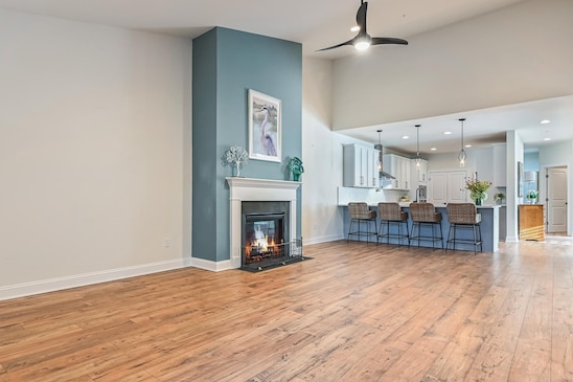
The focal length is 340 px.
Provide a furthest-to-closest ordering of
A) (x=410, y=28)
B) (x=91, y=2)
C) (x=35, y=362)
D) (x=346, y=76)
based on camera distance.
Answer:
(x=346, y=76), (x=410, y=28), (x=91, y=2), (x=35, y=362)

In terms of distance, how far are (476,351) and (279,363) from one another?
1.32m

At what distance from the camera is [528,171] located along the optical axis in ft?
37.5

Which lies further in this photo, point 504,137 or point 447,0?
point 504,137

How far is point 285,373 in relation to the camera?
199 cm

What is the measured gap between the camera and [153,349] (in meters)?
2.32

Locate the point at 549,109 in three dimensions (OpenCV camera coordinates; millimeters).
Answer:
(4639, -1438, 6035)

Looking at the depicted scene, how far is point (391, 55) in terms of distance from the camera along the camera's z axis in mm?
7026

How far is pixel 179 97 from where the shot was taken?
504 cm

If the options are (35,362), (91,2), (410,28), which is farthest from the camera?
(410,28)

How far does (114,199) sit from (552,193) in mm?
12302

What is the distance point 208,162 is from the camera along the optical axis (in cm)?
489

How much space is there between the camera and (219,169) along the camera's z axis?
15.8 ft

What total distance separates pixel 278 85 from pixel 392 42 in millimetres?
1982

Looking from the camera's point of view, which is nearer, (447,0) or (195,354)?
(195,354)

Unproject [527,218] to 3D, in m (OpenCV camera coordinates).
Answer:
(6.36, 0.72, 8.99)

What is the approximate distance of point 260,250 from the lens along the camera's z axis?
5.34 meters

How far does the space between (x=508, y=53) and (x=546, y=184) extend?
6.94 meters

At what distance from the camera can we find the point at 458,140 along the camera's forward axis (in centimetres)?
947

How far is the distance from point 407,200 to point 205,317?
27.6 feet

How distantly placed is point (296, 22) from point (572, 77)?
14.0 ft

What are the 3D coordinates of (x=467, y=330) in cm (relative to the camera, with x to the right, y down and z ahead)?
(141, 108, 263)

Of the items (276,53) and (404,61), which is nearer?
(276,53)
